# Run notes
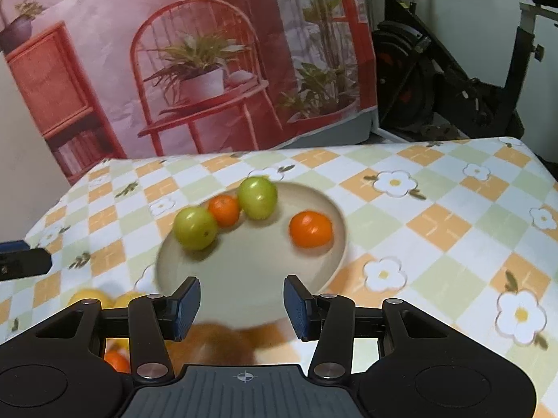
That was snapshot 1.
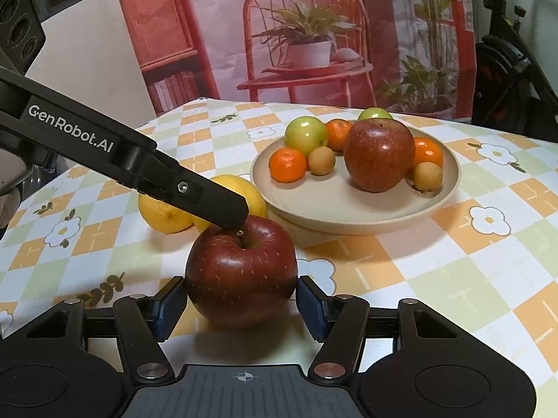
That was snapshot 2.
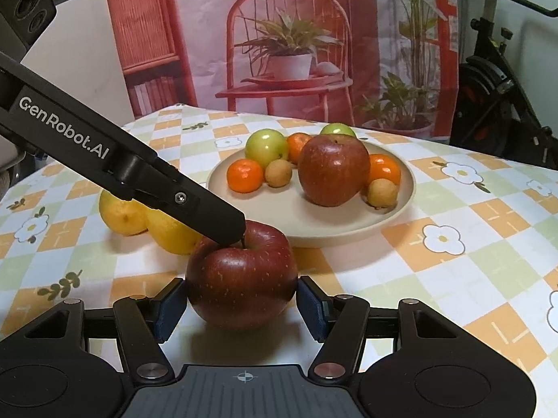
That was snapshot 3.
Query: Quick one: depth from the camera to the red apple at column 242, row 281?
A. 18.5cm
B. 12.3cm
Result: B
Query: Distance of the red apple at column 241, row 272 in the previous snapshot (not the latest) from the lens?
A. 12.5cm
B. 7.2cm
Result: A
